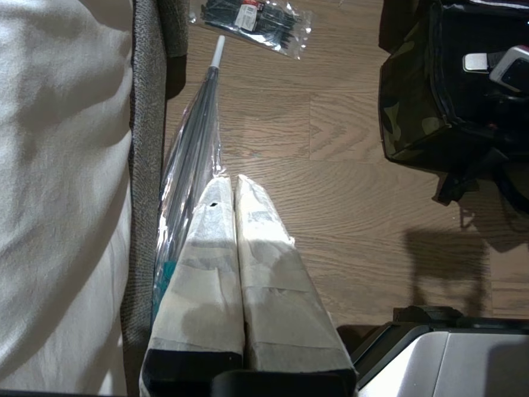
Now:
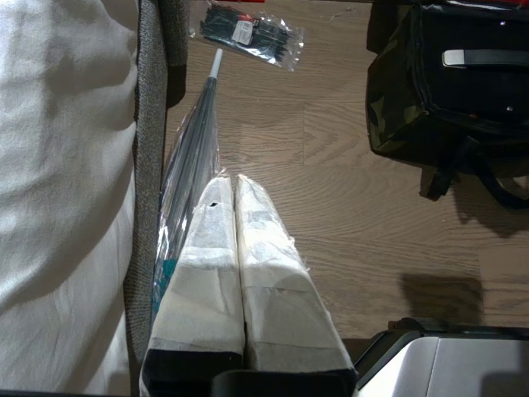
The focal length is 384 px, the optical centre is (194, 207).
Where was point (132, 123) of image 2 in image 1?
[127, 132]
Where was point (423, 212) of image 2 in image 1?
[433, 209]
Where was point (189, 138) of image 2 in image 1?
[190, 133]
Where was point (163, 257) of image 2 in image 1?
[163, 258]
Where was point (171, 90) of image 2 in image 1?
[171, 81]
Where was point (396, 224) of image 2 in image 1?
[405, 222]
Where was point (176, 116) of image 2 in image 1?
[176, 108]
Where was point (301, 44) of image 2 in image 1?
[308, 30]
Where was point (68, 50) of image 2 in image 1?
[47, 77]
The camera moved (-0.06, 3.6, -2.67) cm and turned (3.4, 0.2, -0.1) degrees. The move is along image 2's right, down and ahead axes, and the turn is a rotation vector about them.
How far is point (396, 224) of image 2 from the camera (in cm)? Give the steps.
Same point in image 1: (405, 222)
Lens distortion: small
With the camera's turn undone = (405, 222) rotated by (-3.4, -0.2, 0.1) degrees = (404, 245)
Parallax in y = 245 - 224 = 21 px
Pixels from centre = 245 - 207 = 38 px
Depth = (focal length * move down - pixels from centre * move ahead) / parallax = (384 * 3.6 - 38 * (-2.67)) / 21 = (1382.4 - (-101.46)) / 21 = 1483.86 / 21 = 70.7 cm
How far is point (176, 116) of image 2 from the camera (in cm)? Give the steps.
Same point in image 1: (176, 108)
Lens distortion: small
With the camera's turn undone = (176, 108) rotated by (-3.4, -0.2, 0.1) degrees = (175, 132)
Parallax in y = 132 - 116 = 16 px
Pixels from centre = 132 - 207 = -75 px
Depth = (focal length * move down - pixels from centre * move ahead) / parallax = (384 * 3.6 - (-75) * (-2.67)) / 16 = (1382.4 - 200.25) / 16 = 1182.15 / 16 = 73.9 cm
